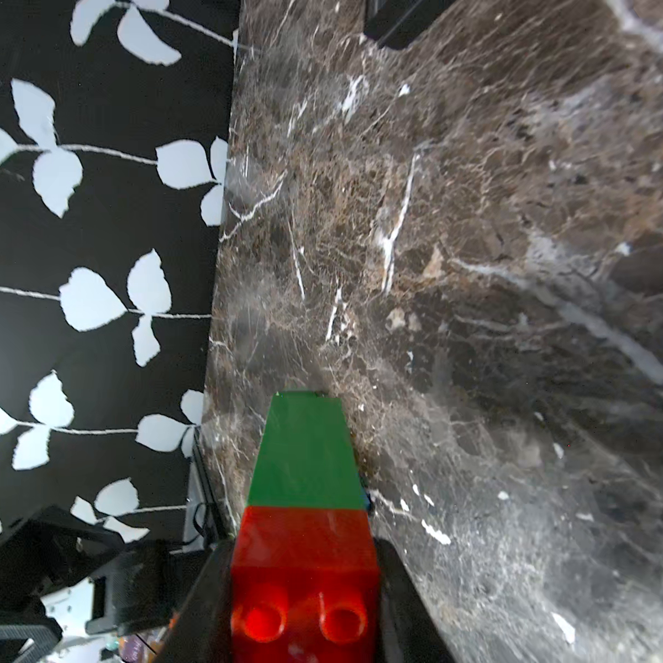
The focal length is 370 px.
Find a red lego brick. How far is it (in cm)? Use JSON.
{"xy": [304, 558], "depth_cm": 7.6}
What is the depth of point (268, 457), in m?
0.119
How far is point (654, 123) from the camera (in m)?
0.108
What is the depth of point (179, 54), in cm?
58.0
